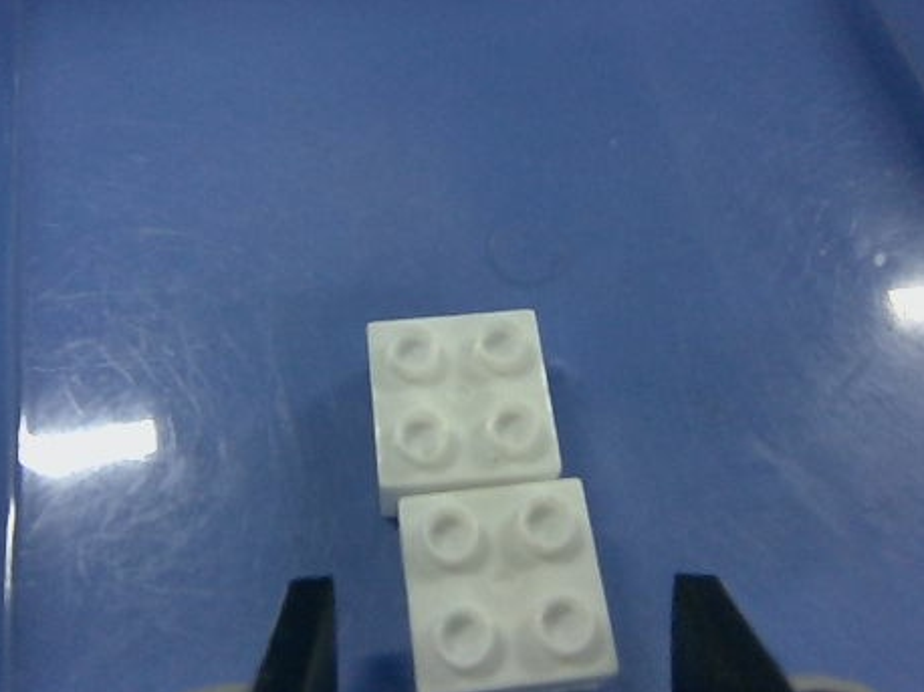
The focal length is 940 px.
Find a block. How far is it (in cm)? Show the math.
Pixel: (507, 612)
Edge pixels: (408, 603), (599, 582)
Span in pixels = sqrt((599 - 408)^2 + (603 - 582)^2) = 192 px
Physical span: about 3.2 cm
Distance from the camera = focal length * physical span / span in pixels = 940 * 3.2 / 192 = 15.7 cm
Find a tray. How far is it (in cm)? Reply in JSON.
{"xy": [220, 87], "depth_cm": 22.9}
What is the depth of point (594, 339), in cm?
19.7
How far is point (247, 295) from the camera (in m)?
0.20
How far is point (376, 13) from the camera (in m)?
0.24
